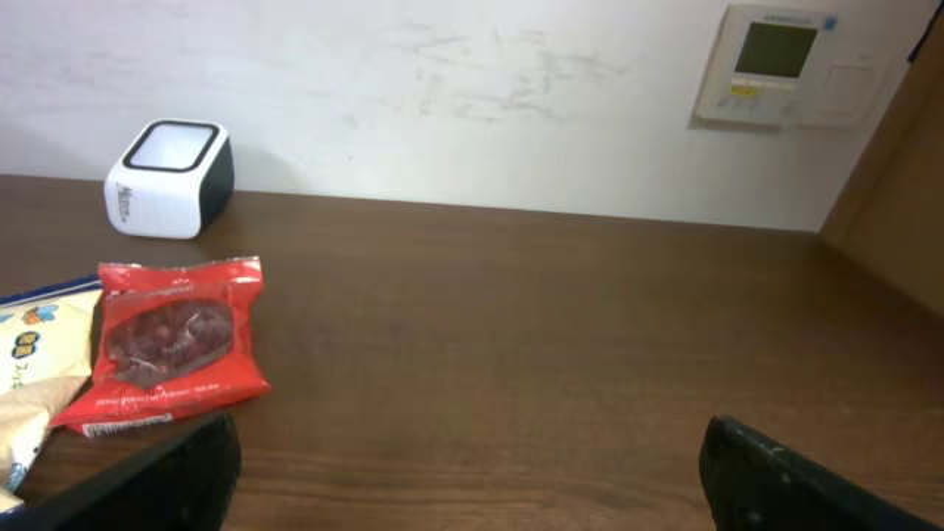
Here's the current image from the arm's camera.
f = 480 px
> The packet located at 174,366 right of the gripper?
no
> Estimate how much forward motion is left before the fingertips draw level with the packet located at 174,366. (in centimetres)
Around 16.8 cm to go.
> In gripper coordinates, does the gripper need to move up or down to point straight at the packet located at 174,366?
The gripper should go down.
